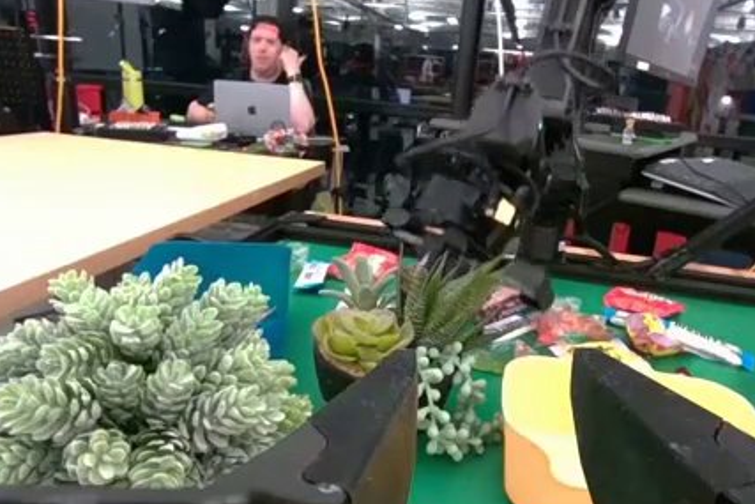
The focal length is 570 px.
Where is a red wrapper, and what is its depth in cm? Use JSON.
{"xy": [623, 297], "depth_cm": 67.4}
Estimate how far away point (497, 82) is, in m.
0.491
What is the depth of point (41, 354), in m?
0.209
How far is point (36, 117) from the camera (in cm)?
203.4
